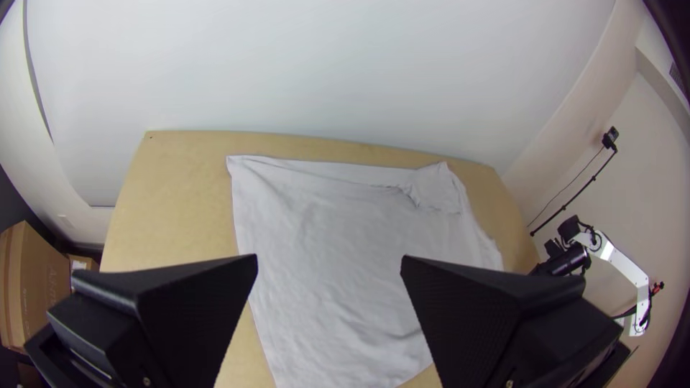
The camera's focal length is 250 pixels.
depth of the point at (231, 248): 39.9 centimetres
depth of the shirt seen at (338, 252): 45.4 centimetres
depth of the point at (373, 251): 47.5 centimetres
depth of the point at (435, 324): 7.4 centimetres
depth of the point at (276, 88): 52.0 centimetres
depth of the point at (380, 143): 73.4 centimetres
